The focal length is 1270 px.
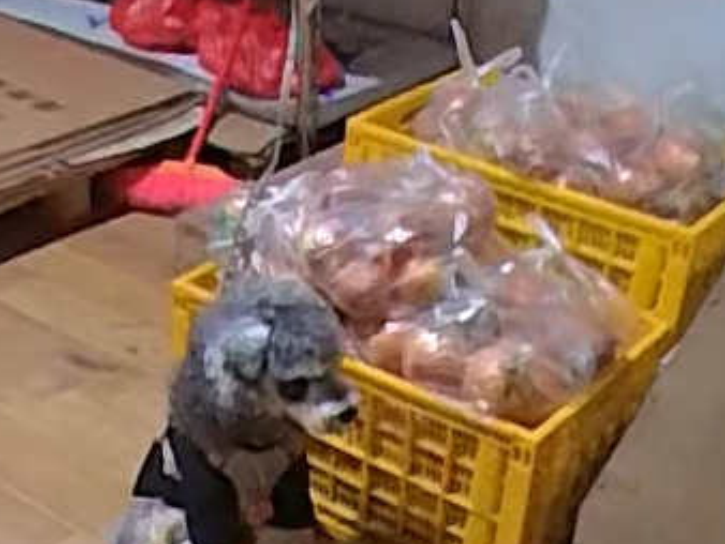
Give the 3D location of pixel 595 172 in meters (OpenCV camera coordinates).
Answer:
(0.346, -0.148, 1.905)

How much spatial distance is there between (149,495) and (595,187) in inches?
31.47

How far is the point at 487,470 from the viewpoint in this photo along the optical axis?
1.631 m

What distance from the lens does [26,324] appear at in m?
2.770

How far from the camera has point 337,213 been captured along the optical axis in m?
1.882

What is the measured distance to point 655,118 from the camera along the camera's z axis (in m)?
1.893

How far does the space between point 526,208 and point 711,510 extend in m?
0.560

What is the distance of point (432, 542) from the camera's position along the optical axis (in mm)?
1760

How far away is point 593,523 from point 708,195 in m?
0.566

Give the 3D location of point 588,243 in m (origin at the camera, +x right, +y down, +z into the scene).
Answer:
(0.333, -0.042, 1.884)

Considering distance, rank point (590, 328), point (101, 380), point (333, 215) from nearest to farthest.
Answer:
1. point (590, 328)
2. point (333, 215)
3. point (101, 380)

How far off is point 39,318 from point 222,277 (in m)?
0.995

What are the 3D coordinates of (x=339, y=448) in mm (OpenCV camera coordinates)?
(-32, 252, 1791)

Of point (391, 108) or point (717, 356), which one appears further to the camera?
point (391, 108)

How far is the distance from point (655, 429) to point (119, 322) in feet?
4.906

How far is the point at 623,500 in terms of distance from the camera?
1.628 m

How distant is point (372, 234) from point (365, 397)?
0.774 ft

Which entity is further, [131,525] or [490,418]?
[131,525]

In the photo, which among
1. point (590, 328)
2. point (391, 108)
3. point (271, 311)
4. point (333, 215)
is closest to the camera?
point (271, 311)

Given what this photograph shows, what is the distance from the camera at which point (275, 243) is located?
6.481ft

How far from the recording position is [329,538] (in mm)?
1883

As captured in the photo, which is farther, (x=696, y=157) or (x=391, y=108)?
(x=391, y=108)

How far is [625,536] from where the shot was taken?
5.388 ft
